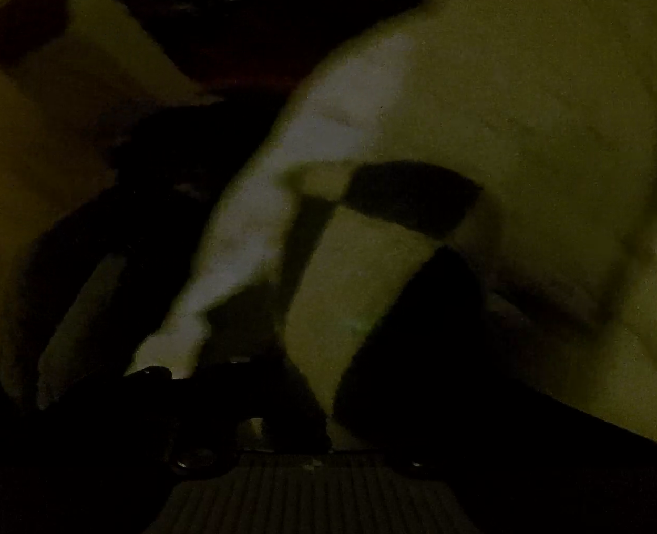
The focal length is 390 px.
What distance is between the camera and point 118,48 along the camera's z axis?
6.593 feet

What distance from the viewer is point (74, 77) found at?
185.7 centimetres

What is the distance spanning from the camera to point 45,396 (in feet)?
1.23

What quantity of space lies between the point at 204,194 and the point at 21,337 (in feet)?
1.08

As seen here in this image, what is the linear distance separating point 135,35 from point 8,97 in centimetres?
90.7

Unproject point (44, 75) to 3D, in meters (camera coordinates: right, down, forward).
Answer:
(-1.716, -1.154, 1.715)

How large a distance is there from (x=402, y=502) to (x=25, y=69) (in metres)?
2.72

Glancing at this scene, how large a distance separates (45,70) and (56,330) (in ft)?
7.58

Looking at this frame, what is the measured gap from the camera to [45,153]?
1.42 metres

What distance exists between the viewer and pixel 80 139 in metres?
1.59

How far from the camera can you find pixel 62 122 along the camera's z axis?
60.24 inches

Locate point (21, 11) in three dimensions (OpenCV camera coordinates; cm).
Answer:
(-185.0, -154.0, 144.2)

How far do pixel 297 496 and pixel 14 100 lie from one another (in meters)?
2.15

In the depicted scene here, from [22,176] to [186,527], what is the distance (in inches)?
73.36

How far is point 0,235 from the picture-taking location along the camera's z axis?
3.858ft

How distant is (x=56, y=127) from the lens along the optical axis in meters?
1.49

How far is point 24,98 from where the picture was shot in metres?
1.38

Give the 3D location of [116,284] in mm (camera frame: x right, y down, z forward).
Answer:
(-229, 20, 382)
